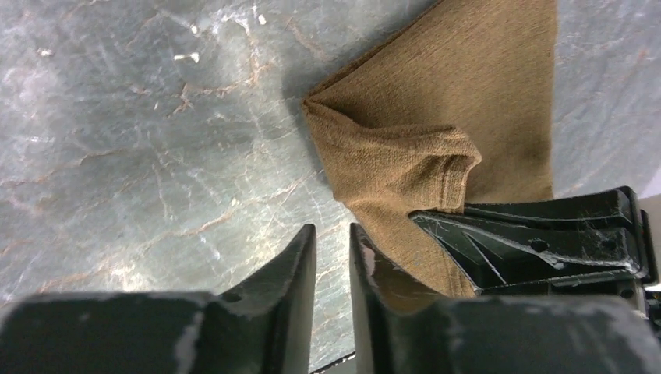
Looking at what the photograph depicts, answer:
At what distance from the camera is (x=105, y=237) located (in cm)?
15.5

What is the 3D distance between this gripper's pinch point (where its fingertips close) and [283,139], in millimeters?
56

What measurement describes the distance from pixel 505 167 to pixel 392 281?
0.236 metres

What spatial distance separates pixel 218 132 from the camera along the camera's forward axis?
0.508ft

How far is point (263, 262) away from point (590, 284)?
0.193m

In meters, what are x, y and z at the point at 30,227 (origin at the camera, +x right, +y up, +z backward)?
(-0.126, -0.016, -0.137)

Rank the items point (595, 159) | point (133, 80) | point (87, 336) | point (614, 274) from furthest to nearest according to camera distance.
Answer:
point (595, 159)
point (614, 274)
point (133, 80)
point (87, 336)

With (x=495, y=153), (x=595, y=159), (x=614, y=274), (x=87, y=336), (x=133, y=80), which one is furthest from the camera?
(x=595, y=159)

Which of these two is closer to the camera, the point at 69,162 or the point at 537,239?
the point at 69,162

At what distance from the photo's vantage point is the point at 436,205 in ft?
0.733

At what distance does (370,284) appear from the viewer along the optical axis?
81 millimetres

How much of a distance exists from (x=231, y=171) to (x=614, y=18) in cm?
30.7

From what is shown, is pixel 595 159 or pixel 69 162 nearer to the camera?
pixel 69 162

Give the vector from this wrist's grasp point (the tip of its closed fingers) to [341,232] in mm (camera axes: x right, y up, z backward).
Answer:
(6, -12, -83)

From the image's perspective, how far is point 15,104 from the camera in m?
0.116

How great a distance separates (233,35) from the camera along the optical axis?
13.7 cm

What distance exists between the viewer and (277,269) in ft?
0.303

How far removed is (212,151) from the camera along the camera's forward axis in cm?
15.8

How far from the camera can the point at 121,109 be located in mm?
131

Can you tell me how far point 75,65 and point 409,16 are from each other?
147 millimetres

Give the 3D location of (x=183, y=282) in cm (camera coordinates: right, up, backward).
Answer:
(-8.6, -5.3, -19.0)

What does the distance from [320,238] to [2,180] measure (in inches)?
6.17

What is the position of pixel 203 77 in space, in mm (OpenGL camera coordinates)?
(-55, 46, -140)

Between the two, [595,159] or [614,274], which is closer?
[614,274]

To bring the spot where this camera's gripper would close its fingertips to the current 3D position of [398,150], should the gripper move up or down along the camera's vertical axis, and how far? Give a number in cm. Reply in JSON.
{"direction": "up", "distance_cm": 3.7}

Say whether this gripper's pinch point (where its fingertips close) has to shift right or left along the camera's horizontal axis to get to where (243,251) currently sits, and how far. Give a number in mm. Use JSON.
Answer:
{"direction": "left", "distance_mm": 53}

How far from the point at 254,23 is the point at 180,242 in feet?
0.373
